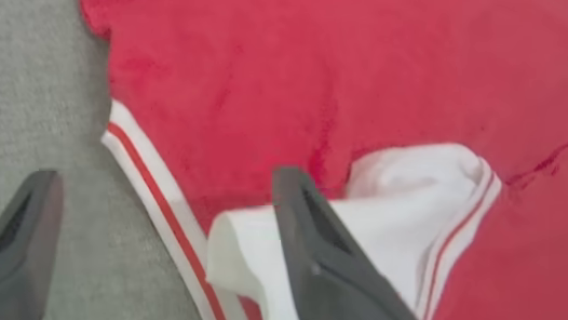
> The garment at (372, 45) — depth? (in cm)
27.6
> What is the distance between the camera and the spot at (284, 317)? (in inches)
5.8
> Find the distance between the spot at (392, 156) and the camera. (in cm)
23.3
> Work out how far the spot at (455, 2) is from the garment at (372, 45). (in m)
0.088
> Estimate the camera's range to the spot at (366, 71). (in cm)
26.6
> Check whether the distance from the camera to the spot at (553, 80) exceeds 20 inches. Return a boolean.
False
